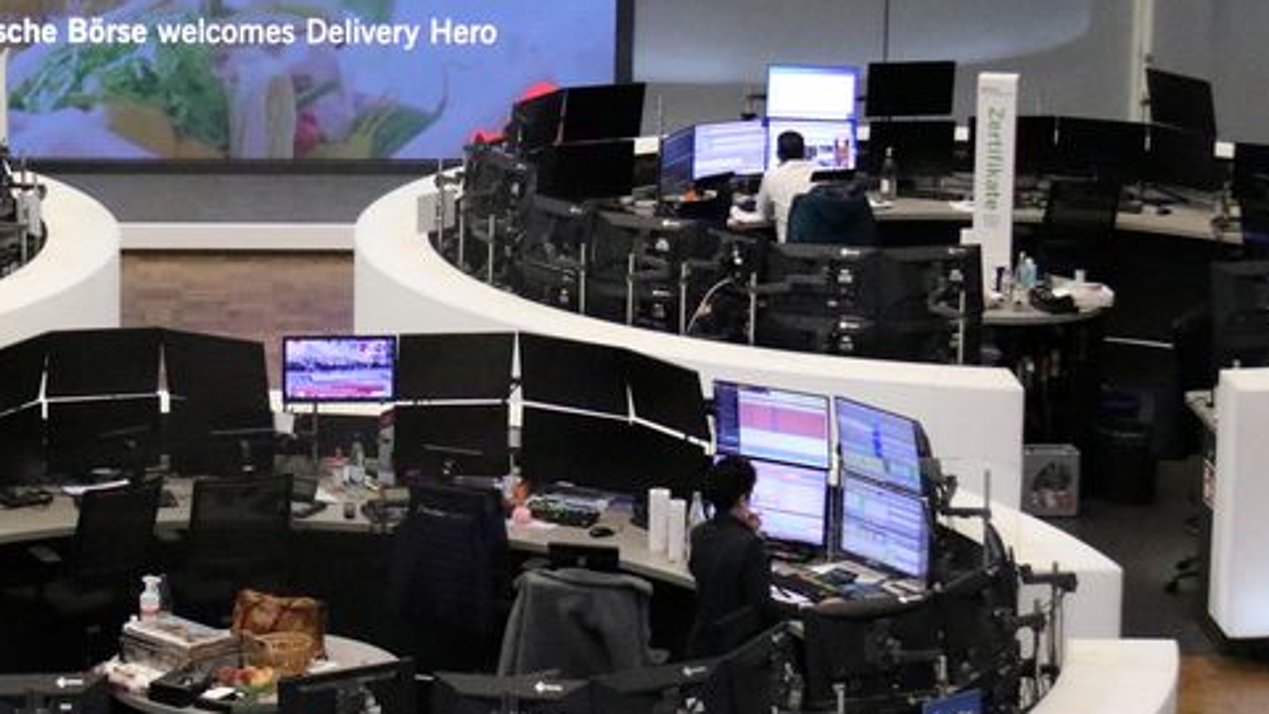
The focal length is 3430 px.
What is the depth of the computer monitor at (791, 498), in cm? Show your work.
Edges: (788, 462), (788, 545)
True span ~ 24.2 cm
Apparent span = 545 - 462 = 83 px
Depth = focal length * true span / apparent span = 3430 * 24.2 / 83 = 1000.1 cm
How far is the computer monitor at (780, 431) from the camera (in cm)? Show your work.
Edges: (714, 419), (831, 433)
True span ~ 34.8 cm
Apparent span = sqrt((831 - 714)**2 + (433 - 419)**2) = 118 px
Depth = focal length * true span / apparent span = 3430 * 34.8 / 118 = 1011.6 cm
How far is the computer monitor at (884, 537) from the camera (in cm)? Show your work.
Edges: (844, 480), (924, 581)
True span ~ 36.0 cm
Apparent span = sqrt((924 - 844)**2 + (581 - 480)**2) = 129 px
Depth = focal length * true span / apparent span = 3430 * 36.0 / 129 = 957.2 cm
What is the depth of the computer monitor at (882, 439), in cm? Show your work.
Edges: (835, 446), (929, 446)
True span ~ 26.0 cm
Apparent span = 929 - 835 = 94 px
Depth = focal length * true span / apparent span = 3430 * 26.0 / 94 = 948.7 cm
